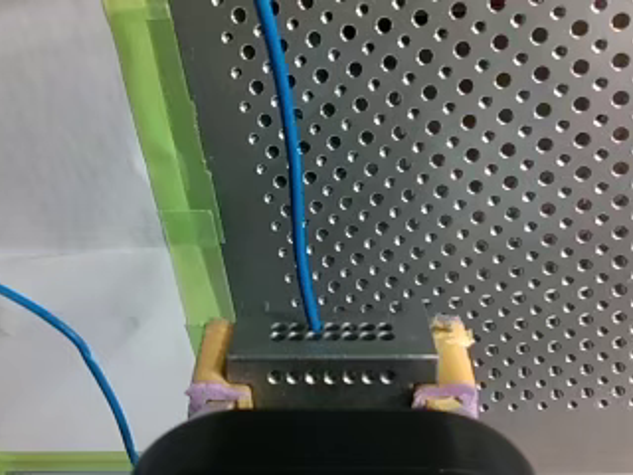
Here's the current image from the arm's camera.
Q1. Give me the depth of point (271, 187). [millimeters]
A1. 386

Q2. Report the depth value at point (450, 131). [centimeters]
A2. 34.9

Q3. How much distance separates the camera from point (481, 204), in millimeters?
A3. 365

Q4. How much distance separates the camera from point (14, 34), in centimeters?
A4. 37.8

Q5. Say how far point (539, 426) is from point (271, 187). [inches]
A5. 10.1

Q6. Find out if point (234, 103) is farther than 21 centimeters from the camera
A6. yes

